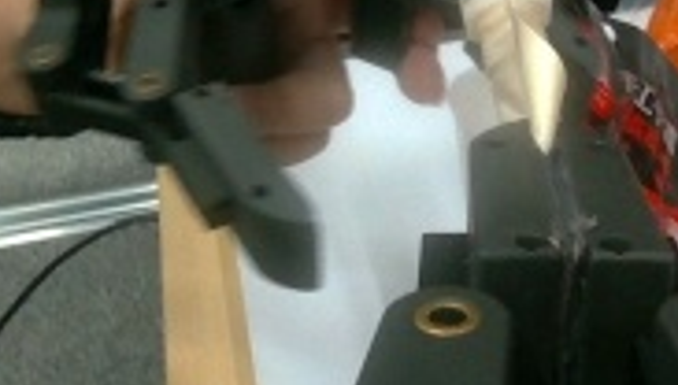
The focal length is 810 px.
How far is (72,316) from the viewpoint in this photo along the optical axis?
1.320m

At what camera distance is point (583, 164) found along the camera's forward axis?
0.288 feet

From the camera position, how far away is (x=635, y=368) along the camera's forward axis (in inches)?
2.96

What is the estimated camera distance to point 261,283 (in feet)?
1.360

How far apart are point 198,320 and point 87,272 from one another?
3.343 feet

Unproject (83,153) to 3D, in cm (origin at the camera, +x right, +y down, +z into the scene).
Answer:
(-47.4, -7.7, 161.1)

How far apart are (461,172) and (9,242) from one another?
1173 millimetres

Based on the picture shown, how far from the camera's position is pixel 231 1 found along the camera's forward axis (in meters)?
0.217

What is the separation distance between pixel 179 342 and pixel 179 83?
0.263 m

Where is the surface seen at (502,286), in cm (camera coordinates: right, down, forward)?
(1.6, 0.9, 7.6)

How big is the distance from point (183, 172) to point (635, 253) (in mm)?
106

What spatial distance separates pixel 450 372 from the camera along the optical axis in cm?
6.4

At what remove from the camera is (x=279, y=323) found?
392 mm

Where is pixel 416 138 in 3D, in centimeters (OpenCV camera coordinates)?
(4.8, -3.3, 48.2)

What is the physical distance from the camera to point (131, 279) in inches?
53.46

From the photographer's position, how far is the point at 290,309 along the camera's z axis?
397 mm
